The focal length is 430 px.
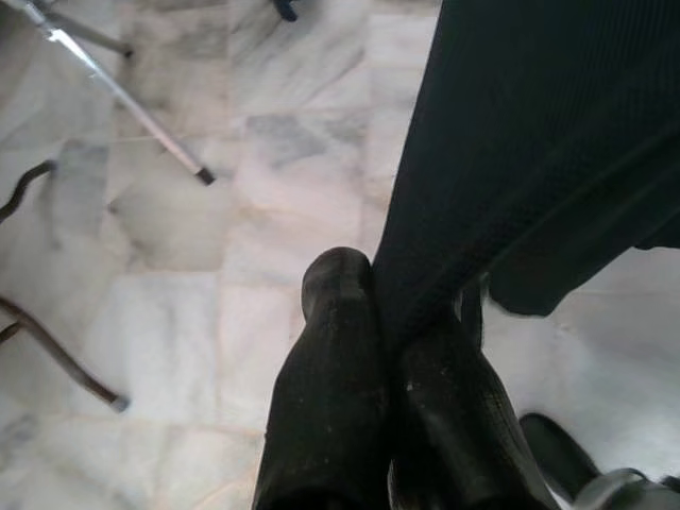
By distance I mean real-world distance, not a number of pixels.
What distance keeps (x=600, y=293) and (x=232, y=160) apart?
683 millimetres

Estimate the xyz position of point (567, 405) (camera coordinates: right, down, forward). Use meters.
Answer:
(0.317, 0.204, 0.589)

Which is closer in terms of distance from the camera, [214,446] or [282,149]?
[214,446]

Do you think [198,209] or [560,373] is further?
[198,209]

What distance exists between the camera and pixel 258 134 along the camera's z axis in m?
0.847

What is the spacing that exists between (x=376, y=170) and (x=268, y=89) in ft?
1.001

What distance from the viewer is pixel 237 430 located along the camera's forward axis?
28.19 inches

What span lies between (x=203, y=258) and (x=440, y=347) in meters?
0.800

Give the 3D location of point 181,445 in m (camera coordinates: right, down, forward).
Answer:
(-0.277, 0.326, 0.741)

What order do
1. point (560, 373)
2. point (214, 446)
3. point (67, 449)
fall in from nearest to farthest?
point (560, 373) → point (214, 446) → point (67, 449)

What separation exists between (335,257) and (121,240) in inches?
35.48

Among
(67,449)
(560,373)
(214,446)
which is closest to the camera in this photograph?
(560,373)

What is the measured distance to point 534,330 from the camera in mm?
617

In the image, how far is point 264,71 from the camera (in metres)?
0.883

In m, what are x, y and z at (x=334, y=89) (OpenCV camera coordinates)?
(-0.012, -0.328, 0.826)

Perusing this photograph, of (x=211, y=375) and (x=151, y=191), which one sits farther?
(x=151, y=191)

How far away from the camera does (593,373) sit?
0.589 m

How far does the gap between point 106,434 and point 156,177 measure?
1.665 ft

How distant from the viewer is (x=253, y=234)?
31.37 inches

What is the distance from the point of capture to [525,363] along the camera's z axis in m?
0.610

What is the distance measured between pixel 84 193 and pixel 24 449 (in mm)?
530

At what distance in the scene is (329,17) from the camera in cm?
87.5

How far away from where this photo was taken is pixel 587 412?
58.2cm
